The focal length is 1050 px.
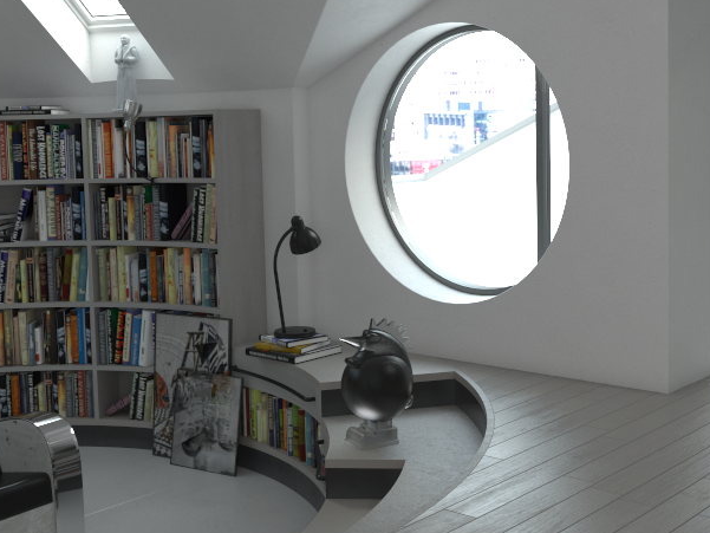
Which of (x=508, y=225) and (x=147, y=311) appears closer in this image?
(x=147, y=311)

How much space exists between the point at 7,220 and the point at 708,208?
4289 millimetres

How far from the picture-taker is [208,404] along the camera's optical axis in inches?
239

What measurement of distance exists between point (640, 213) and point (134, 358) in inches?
129

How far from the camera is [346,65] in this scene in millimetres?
5849

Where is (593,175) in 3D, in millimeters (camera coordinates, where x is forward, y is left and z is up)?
(4875, -1120, 427)

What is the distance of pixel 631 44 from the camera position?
4662 millimetres

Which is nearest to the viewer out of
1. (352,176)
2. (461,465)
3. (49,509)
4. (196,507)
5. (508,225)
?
(461,465)

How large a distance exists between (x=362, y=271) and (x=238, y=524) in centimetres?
155

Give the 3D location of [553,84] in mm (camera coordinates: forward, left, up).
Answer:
(4960, -951, 871)

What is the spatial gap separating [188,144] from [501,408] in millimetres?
2613

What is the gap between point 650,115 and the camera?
4642mm

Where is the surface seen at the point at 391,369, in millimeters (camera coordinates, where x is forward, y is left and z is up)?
(4596, -161, -447)

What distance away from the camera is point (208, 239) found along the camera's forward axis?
6.11 meters

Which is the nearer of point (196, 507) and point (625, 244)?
point (625, 244)

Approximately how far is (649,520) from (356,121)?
3247 millimetres

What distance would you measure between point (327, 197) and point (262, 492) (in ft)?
5.52

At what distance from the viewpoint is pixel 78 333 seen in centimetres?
655

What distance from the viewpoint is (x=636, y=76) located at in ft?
15.3

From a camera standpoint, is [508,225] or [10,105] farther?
[508,225]

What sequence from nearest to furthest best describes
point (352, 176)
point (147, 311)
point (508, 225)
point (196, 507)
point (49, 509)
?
point (49, 509) < point (196, 507) < point (352, 176) < point (147, 311) < point (508, 225)

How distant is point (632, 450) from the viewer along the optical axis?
12.9 ft

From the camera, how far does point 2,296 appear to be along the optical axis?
6.52 m
